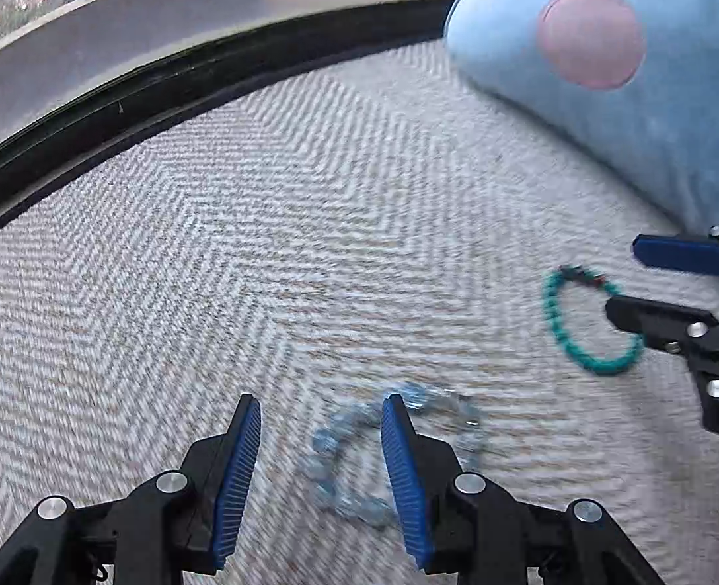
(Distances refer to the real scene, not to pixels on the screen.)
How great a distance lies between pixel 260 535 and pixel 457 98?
1.006 feet

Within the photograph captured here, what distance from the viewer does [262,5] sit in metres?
0.29

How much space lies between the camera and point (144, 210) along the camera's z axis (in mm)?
207

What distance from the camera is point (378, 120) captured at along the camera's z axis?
260 millimetres

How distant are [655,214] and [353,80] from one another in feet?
0.82

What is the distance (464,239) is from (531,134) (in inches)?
5.20

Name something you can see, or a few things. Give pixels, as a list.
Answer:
- clear pale-blue bead bracelet (353,496)

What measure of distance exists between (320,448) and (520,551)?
9.6 cm

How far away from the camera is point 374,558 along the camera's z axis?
0.398ft

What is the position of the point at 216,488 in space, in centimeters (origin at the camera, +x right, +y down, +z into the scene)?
(-3.0, 4.2, 7.6)

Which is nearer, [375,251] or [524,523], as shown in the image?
[524,523]

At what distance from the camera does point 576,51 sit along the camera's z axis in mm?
195

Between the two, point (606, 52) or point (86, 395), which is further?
point (606, 52)

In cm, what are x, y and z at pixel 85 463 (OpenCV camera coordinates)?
(-11.2, 7.1, 12.9)

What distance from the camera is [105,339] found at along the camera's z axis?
0.530 feet

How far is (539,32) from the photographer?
8.18 inches

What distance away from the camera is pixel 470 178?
231 millimetres
